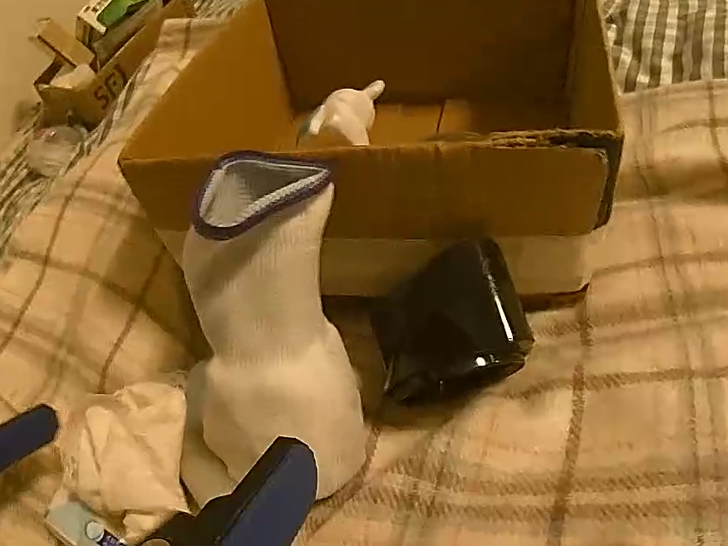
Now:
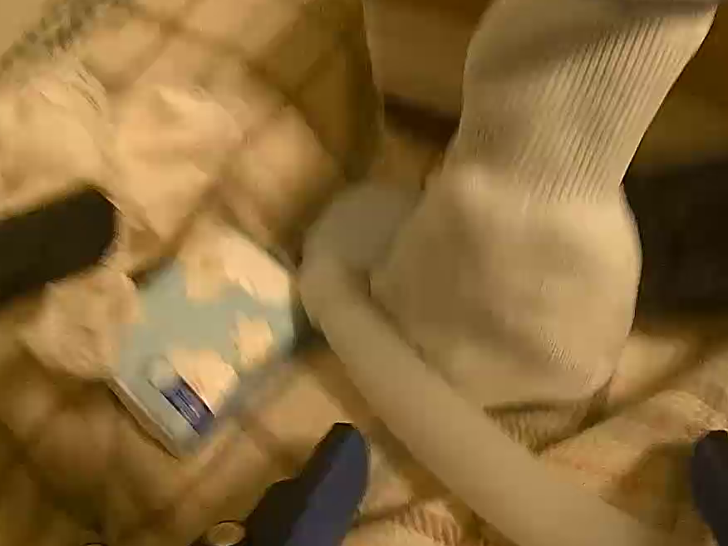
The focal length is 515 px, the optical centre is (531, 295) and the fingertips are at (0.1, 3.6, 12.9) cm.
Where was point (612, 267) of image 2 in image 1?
[311, 400]
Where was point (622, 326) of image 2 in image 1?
[347, 435]
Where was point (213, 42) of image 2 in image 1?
[77, 268]
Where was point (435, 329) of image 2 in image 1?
[238, 464]
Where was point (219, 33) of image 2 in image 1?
[79, 259]
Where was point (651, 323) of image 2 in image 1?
[401, 416]
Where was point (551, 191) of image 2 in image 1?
[255, 363]
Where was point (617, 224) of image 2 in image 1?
[308, 368]
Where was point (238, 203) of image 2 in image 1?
[124, 396]
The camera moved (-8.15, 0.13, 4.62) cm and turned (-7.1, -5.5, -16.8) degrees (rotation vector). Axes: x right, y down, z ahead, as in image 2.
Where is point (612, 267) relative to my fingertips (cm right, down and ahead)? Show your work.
In image 1: (311, 400)
Lens distortion: too large to triangulate
Estimated depth ≈ 12.3 cm
Right of the camera = (x - centre x) · depth / focal length = (612 - 531) · 12.3 / 515 = 1.9 cm
Down from the camera = (y - centre y) · depth / focal length = (267 - 295) · 12.3 / 515 = -0.7 cm
Offset = (right, down, depth) - fingertips = (1.9, -0.7, 12.3) - (0.1, 3.6, 12.9) = (1.8, -4.3, -0.6) cm
Would the fingertips close on that exact spot? no
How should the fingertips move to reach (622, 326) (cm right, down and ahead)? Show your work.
In image 1: (347, 435)
Lens distortion: too large to triangulate
Estimated depth ≈ 13.3 cm
Right of the camera = (x - centre x) · depth / focal length = (622 - 531) · 13.3 / 515 = 2.4 cm
Down from the camera = (y - centre y) · depth / focal length = (326 - 295) · 13.3 / 515 = 0.8 cm
Offset = (right, down, depth) - fingertips = (2.4, 0.8, 13.3) - (0.1, 3.6, 12.9) = (2.3, -2.8, 0.4) cm
Would the fingertips close on that exact spot? no
